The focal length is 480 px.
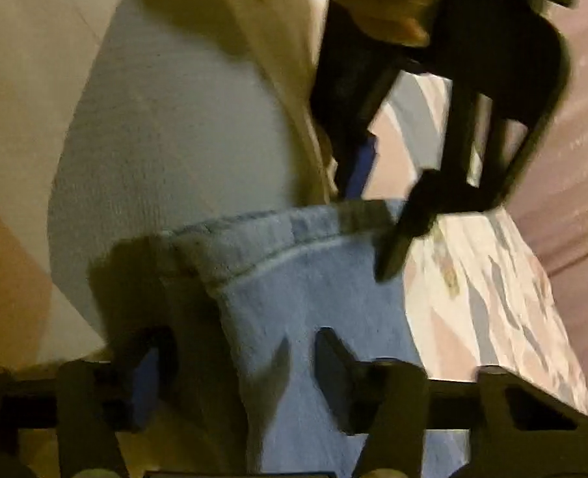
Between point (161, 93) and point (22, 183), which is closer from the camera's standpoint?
point (22, 183)

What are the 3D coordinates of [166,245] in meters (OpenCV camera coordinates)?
(-0.034, 0.002, 0.127)

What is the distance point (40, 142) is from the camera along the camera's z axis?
10.2 centimetres

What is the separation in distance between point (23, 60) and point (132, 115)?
37 mm

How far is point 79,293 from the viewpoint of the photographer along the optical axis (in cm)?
10.8

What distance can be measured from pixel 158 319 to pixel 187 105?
0.226 ft

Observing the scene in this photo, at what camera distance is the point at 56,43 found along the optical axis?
0.108 metres

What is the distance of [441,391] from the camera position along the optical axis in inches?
3.38

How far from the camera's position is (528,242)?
1.762 meters

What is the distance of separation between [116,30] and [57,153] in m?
0.046

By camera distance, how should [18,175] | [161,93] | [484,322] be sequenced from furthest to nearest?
1. [484,322]
2. [161,93]
3. [18,175]

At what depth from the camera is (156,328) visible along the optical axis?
0.398ft

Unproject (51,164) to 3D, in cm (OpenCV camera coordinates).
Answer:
(-5.7, -1.8, 10.4)

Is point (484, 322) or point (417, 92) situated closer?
point (417, 92)

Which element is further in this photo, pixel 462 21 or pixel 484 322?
pixel 484 322

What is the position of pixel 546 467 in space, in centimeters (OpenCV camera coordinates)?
(3.7, 3.3, 5.8)

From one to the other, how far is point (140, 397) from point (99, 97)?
7.9cm

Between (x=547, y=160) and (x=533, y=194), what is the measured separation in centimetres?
14.3

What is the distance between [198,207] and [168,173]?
0.015 meters

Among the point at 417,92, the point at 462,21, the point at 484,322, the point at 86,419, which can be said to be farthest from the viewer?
the point at 484,322

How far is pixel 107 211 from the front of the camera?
11.8 centimetres

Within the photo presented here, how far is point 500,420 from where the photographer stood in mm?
73

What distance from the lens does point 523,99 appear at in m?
0.175
